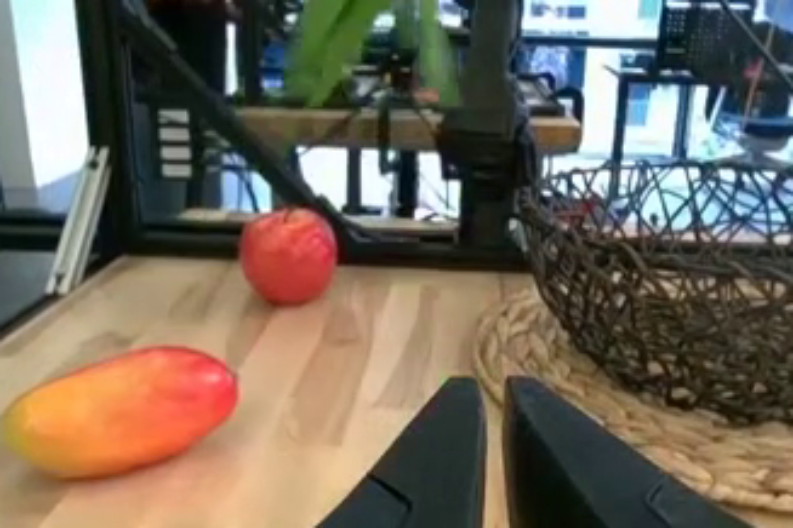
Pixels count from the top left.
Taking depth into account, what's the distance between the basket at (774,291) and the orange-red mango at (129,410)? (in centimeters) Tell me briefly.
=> The estimated distance from the orange-red mango at (129,410) to the basket at (774,291) is 33.6 cm.
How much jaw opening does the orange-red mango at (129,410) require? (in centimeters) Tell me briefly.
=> To grasp the orange-red mango at (129,410), the gripper must open about 5.7 cm.
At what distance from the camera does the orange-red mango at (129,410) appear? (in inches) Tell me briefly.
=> The orange-red mango at (129,410) has a depth from the camera of 15.7 in.
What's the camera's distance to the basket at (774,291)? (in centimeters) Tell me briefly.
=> The depth of the basket at (774,291) is 41.6 cm.
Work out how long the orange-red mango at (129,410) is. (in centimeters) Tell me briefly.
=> The physical length of the orange-red mango at (129,410) comes to roughly 11.2 cm.
